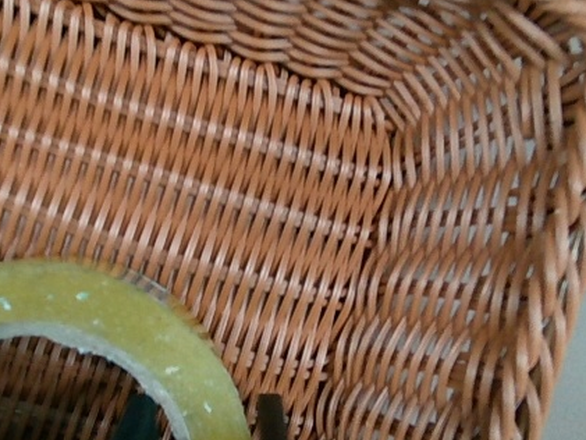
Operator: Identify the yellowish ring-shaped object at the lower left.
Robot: It looks like a roll of tape.
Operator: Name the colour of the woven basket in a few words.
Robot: Orange-brown
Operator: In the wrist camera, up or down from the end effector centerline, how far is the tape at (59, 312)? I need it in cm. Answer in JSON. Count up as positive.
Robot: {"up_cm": 4.5}
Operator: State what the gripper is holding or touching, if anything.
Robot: The dark gripper tips are beside the curved rim at the lower left, but it isn't clear whether they are touching it.
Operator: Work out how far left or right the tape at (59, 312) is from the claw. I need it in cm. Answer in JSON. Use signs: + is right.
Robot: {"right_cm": -3.2}
